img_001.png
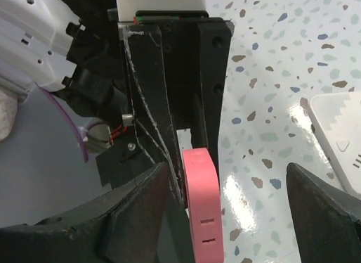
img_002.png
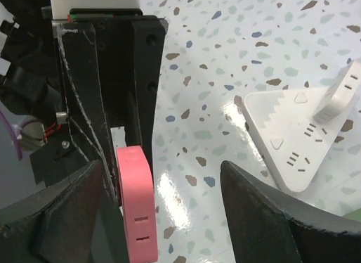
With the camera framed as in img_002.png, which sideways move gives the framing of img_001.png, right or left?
left
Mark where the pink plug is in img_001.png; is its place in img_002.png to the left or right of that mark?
left
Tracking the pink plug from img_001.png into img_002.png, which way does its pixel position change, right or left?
left
